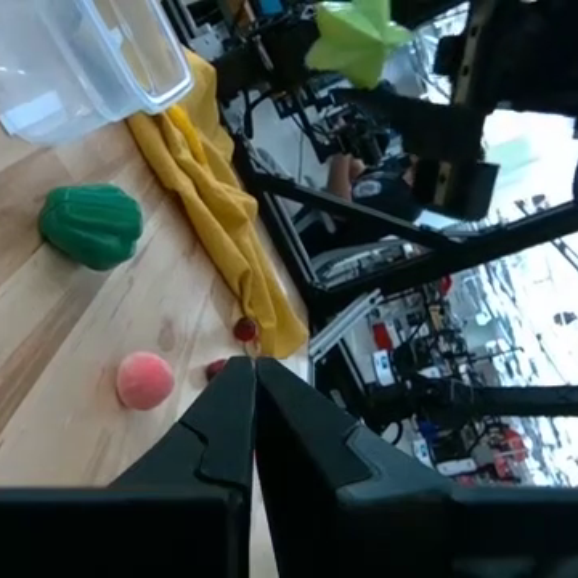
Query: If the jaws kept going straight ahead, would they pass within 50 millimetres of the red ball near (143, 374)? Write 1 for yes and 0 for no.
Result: 0
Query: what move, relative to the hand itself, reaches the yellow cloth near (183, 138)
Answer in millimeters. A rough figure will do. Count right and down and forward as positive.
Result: -41, -25, 422
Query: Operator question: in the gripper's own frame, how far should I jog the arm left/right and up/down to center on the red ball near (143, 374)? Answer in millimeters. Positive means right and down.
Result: -52, 92
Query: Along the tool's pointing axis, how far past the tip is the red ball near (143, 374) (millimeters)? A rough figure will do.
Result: 172
